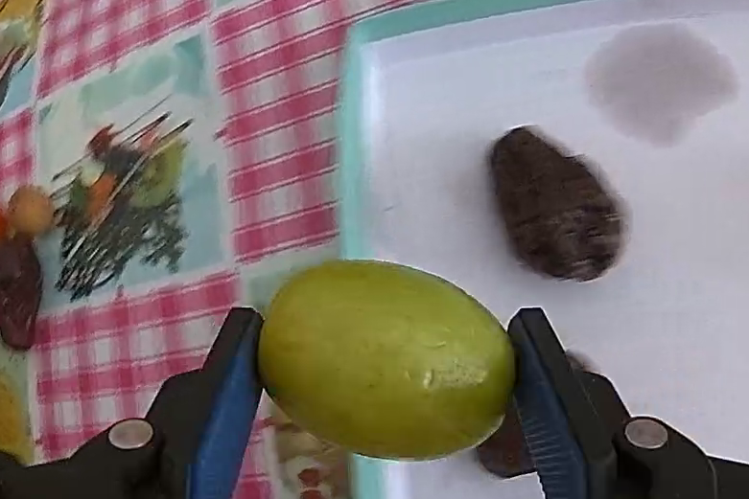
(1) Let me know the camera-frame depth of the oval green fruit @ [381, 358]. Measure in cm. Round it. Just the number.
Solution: 10
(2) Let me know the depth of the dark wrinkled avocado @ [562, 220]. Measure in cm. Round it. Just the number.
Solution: 17
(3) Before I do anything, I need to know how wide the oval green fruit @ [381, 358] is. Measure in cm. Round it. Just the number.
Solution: 5
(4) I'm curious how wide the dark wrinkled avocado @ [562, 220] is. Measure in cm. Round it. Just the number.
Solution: 3
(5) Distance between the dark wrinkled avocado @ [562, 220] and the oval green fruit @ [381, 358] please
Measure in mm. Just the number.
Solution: 87
